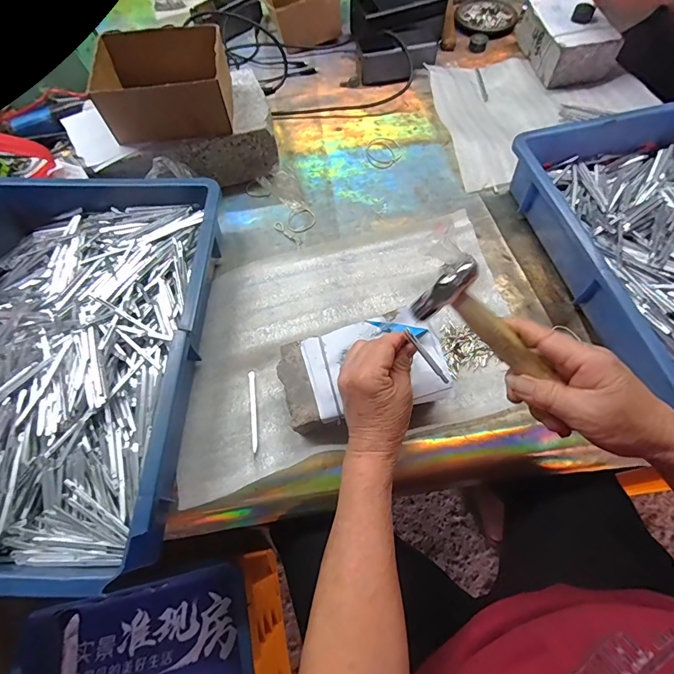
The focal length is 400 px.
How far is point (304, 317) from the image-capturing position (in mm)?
462

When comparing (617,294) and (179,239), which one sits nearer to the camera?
(617,294)

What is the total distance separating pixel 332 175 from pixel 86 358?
1.300ft

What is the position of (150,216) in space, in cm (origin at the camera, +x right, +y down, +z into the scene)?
(-23.0, -14.9, 48.8)

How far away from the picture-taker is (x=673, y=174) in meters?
0.510

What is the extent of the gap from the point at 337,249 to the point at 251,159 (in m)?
0.182

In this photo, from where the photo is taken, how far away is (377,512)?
0.307 meters

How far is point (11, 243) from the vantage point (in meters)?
0.495

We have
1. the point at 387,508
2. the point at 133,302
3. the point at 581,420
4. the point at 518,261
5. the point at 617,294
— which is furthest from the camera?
the point at 518,261

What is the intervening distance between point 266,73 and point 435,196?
1.266 feet

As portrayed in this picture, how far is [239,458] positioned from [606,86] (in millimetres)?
782

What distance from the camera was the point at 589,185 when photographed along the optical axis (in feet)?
1.669

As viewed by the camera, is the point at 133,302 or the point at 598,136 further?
the point at 598,136

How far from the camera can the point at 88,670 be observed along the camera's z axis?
0.527 m

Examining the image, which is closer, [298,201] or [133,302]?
[133,302]

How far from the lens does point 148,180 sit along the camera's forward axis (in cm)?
48.8

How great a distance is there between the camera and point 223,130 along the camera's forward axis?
501 mm

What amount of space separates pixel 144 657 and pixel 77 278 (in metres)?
0.509

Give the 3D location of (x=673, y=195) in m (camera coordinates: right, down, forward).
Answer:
(0.417, -0.176, 0.490)

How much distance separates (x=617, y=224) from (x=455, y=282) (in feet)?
1.073

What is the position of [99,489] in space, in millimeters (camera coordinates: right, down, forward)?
(-219, 140, 363)

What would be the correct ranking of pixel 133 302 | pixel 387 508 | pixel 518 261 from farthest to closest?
pixel 518 261 → pixel 133 302 → pixel 387 508

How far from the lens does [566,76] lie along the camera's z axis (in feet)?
2.042
